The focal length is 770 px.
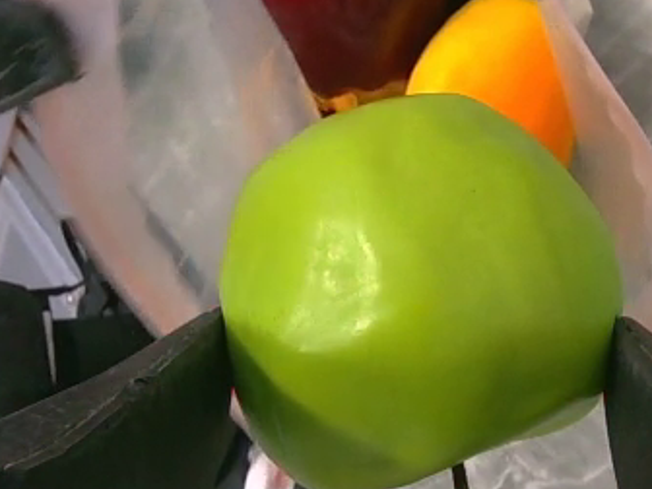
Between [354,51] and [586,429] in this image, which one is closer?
[354,51]

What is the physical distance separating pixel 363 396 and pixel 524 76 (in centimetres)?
15.8

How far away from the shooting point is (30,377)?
43.0 cm

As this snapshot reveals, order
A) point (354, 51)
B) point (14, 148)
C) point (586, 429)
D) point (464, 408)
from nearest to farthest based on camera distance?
point (464, 408) → point (354, 51) → point (586, 429) → point (14, 148)

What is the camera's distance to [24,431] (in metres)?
0.096

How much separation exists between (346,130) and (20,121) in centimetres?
62.9

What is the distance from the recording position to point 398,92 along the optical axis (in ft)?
0.911

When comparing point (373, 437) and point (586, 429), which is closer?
point (373, 437)

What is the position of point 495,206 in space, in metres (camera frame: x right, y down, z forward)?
(0.027, -0.006, 0.120)

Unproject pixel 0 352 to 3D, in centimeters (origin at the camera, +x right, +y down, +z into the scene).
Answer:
(-16.6, 5.6, 42.3)

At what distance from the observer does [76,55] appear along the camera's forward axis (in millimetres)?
141

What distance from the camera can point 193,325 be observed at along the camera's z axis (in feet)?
0.464

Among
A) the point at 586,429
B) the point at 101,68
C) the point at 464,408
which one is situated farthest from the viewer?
the point at 586,429

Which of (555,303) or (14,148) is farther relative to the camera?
(14,148)

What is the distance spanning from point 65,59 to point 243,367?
0.061m

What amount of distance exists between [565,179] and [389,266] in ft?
0.129

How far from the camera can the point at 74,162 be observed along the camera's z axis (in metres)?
0.155

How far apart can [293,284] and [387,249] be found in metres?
0.017

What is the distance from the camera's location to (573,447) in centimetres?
29.9

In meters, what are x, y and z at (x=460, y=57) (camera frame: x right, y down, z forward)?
(0.044, -0.061, 0.245)

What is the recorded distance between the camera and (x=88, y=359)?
1.548 ft

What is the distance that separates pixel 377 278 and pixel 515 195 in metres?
0.027

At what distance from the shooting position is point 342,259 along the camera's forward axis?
121 mm
